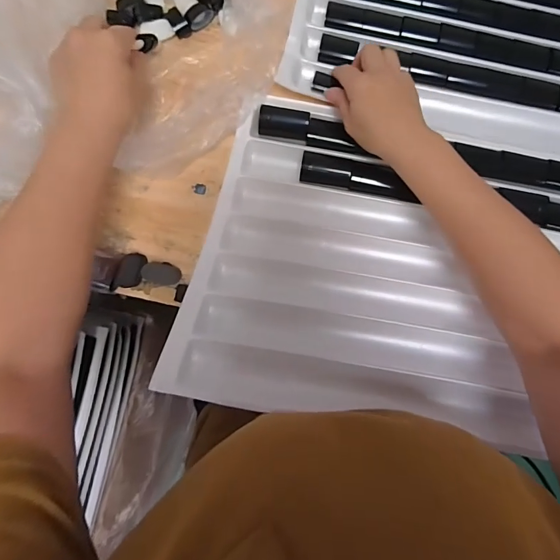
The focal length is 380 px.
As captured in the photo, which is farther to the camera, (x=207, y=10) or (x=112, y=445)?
(x=112, y=445)

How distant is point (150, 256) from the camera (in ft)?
1.486

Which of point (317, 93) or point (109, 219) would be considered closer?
point (317, 93)

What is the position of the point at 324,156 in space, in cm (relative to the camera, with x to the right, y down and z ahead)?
(5.2, -14.4, 41.1)

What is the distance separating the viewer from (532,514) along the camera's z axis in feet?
0.721

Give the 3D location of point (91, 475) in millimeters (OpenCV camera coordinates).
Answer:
(-282, 290, 695)

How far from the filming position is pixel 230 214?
0.420 metres

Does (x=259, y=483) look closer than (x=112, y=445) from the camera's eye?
Yes

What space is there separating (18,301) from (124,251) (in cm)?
14.9

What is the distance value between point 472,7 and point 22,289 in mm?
553

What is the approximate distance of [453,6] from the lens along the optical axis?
40.0 centimetres

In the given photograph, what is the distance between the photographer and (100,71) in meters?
0.339

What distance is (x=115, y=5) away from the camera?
441mm

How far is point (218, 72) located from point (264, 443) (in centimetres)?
39.3

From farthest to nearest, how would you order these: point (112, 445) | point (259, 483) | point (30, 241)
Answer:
point (112, 445) → point (30, 241) → point (259, 483)

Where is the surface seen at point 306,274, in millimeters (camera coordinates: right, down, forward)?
(32, -12, 408)

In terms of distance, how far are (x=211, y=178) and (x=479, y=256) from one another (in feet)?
0.999

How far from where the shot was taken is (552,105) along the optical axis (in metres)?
0.393

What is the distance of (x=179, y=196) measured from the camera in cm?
44.7

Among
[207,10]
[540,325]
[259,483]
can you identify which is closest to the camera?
[259,483]

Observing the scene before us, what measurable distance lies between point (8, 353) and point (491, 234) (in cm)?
36.7

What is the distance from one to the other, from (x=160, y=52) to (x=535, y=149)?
1.523 ft

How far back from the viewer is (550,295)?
0.899 feet
